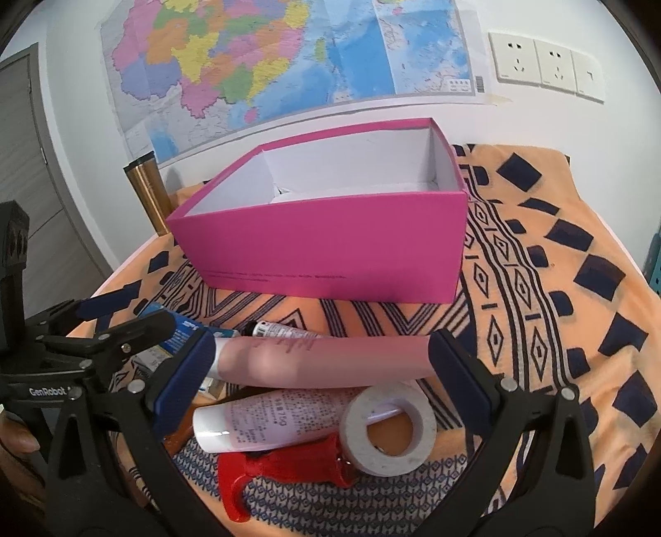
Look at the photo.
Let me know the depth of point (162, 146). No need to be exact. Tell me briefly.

Seen from the camera, point (162, 146) lies at a depth of 0.54 meters.

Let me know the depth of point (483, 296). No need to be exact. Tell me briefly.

Seen from the camera, point (483, 296) lies at a depth of 0.19 meters.

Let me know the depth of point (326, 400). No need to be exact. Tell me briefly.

Seen from the camera, point (326, 400) lies at a depth of 0.14 meters.

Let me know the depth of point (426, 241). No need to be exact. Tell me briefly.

Seen from the camera, point (426, 241) lies at a depth of 0.17 meters.

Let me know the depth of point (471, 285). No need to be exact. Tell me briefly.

Seen from the camera, point (471, 285) lies at a depth of 0.21 meters.

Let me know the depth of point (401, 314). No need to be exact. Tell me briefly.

Seen from the camera, point (401, 314) lies at a depth of 0.21 meters.

